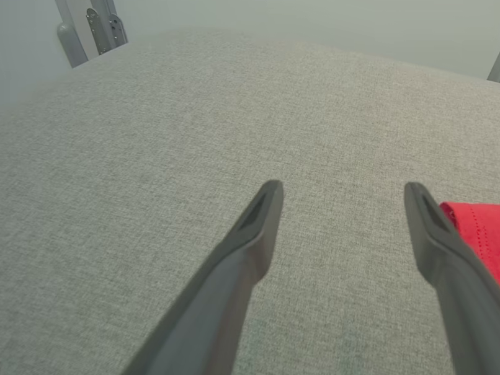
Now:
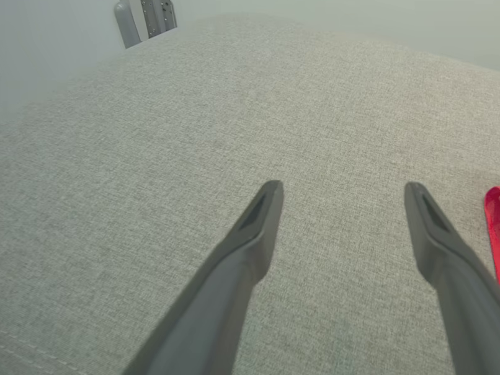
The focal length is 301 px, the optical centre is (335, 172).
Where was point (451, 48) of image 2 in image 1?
[410, 51]
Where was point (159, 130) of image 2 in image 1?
[79, 167]
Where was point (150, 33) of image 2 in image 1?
[100, 52]
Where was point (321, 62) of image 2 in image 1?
[266, 77]
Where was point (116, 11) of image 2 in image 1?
[60, 32]
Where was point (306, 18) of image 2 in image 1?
[263, 29]
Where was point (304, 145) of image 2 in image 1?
[242, 171]
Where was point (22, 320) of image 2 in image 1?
out of view
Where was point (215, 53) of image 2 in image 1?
[151, 74]
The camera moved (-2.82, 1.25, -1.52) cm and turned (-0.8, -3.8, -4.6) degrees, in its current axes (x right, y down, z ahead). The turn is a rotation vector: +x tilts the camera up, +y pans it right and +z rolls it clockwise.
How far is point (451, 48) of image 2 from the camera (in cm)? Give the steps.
Match in image 1: (410, 51)
Lens distortion: small
With the camera's turn undone = (410, 51) rotated by (0.8, 3.8, 4.6) degrees = (442, 51)
Parallax in x = 442 - 451 = -9 px, too small to triangulate
Depth ≈ 71.9 cm
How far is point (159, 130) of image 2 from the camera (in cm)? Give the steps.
Match in image 1: (79, 167)
Lens distortion: too large to triangulate
Depth ≈ 23.4 cm
